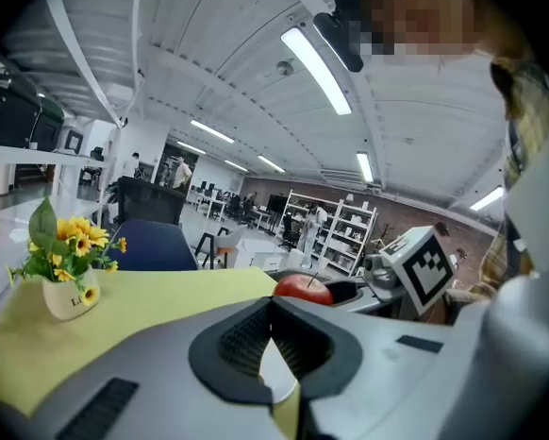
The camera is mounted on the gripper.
Query: So is the apple @ <302, 288> further from the camera than 0.3 m, would you say?
Result: no
Query: Which one's further back, pixel <214, 159> or pixel <199, 245>?
Result: pixel <214, 159>
Query: closer to camera: pixel <317, 258> or pixel <276, 217>?
Result: pixel <317, 258>
Query: Give me the direct distance from the apple @ <302, 288> to pixel <317, 258>. A rough figure will do.
Result: 4.6 m
Query: Quick one: pixel <324, 147> or pixel <238, 279>, which is farther out from the camera?
Result: pixel <324, 147>
Query: does the camera sit more than 0.22 m from pixel <307, 296>
Result: no
